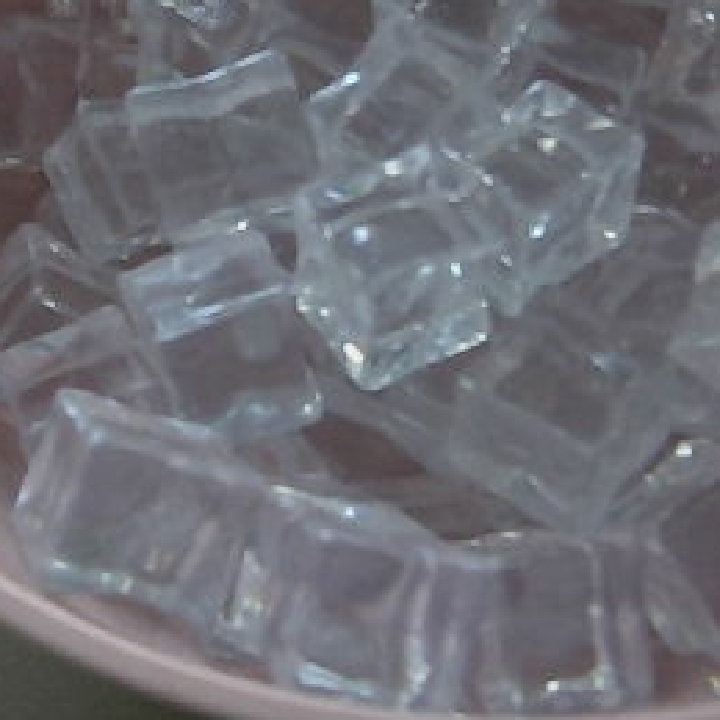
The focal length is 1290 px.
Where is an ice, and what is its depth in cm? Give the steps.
Position in the image: (209, 303)
Edge pixels: (194, 246), (244, 439)
Size in pixels = sqrt((244 - 194)**2 + (439 - 246)**2) = 199 px
Actual size ~ 2.8 cm
Depth = focal length * actual size / size in pixels = 1290 * 2.8 / 199 = 18.2 cm
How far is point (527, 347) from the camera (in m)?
0.18
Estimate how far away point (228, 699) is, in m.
0.12
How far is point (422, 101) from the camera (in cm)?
19.3
